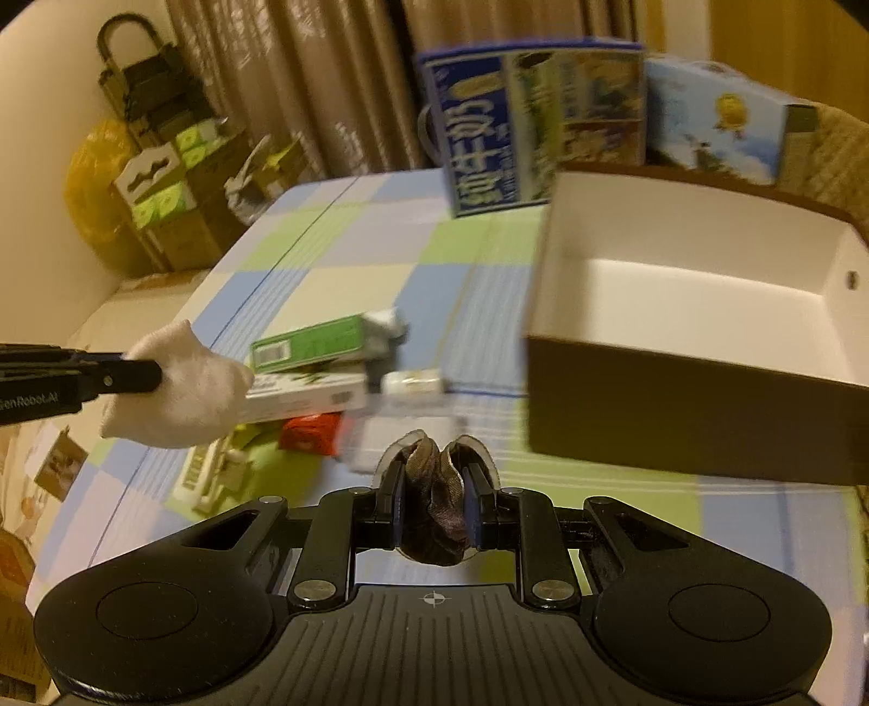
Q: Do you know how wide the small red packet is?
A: 31 millimeters
